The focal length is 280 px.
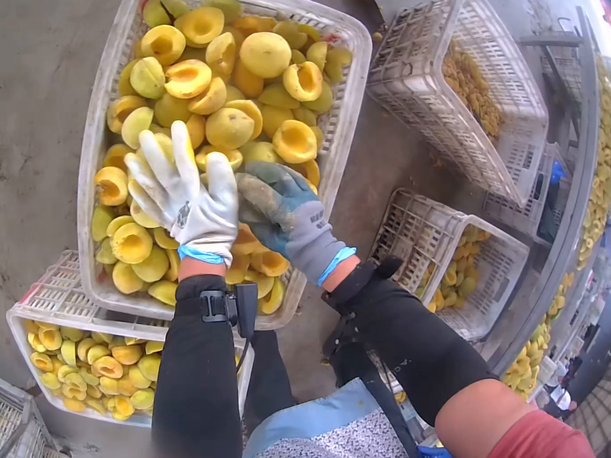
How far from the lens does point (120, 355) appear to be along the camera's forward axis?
37.6cm

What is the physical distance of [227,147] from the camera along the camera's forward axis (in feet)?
1.127

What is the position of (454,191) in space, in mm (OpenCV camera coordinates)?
(526, -129, 855)

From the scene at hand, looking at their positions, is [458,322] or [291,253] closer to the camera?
[291,253]

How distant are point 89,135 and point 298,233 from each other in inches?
11.98

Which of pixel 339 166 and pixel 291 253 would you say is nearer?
pixel 291 253

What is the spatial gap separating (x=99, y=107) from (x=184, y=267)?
0.797 feet

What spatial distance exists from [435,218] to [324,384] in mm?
756

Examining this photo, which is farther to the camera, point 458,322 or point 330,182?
point 458,322

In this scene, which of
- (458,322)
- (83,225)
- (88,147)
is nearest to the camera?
(88,147)

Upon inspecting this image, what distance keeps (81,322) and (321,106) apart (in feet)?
1.777

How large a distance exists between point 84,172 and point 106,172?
3.3 cm

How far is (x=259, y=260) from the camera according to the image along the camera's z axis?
42.5 centimetres

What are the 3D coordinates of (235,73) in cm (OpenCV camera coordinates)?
(-9.2, -22.5, 34.2)

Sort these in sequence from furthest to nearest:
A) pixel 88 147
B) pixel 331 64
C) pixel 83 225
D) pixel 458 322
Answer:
pixel 458 322, pixel 331 64, pixel 83 225, pixel 88 147

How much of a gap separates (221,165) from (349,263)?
0.632ft

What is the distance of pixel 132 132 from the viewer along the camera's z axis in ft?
0.932

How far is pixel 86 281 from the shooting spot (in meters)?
0.321

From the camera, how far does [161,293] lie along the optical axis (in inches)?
14.93

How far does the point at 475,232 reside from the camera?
831 millimetres

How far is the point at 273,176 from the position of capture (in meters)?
0.331

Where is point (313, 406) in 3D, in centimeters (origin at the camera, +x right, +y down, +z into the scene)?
(2.9, 34.1, 45.4)

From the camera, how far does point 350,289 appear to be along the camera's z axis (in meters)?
0.316
